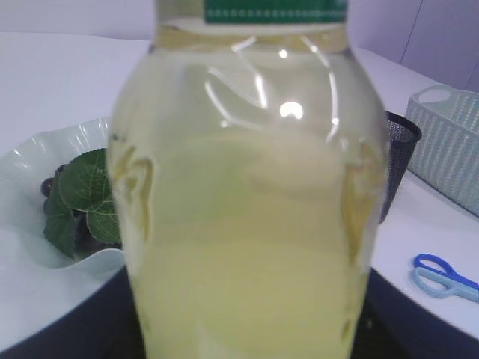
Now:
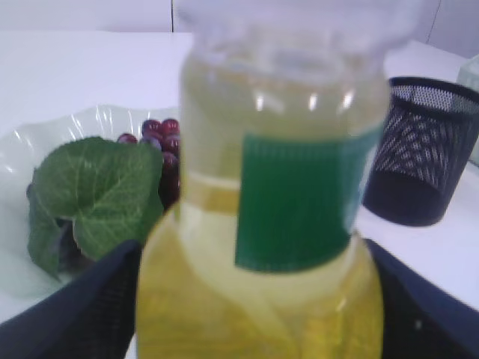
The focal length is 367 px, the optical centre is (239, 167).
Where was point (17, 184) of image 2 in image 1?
[33, 180]
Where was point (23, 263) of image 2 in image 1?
[41, 245]
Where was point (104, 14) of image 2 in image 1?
[101, 21]
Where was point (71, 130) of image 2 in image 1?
[78, 136]
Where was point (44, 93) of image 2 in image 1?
[48, 98]
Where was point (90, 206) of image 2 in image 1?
[100, 201]
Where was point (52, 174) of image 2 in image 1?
[72, 176]
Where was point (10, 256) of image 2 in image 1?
[30, 239]
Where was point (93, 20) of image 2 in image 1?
[90, 26]
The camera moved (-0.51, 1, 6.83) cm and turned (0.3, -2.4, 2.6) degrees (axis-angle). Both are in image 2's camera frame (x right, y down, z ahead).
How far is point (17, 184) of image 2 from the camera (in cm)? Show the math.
Match in image 1: (33, 180)
Lens distortion: small
Corrected for the turn = (33, 180) rotated by (-0.3, 2.4, -2.6) degrees = (54, 190)
Shift in x = 54 - 17 = 37 px
Pixels from centre = 54 - 239 = -185 px
Depth = (focal length · move right - pixels from centre · move ahead) / shift = (367 · (-0.51) - (-185) · 6.83) / 37 = (-187.17 - (-1263.55)) / 37 = 1076.38 / 37 = 29.1 cm
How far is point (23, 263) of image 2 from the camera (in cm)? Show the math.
Match in image 1: (41, 245)
Lens distortion: small
Corrected for the turn = (41, 245) rotated by (-0.3, 2.4, -2.6) degrees = (64, 254)
Shift in x = 64 - 23 = 41 px
Pixels from centre = 64 - 239 = -175 px
Depth = (focal length · move right - pixels from centre · move ahead) / shift = (367 · (-0.51) - (-175) · 6.83) / 41 = (-187.17 - (-1195.25)) / 41 = 1008.08 / 41 = 24.6 cm
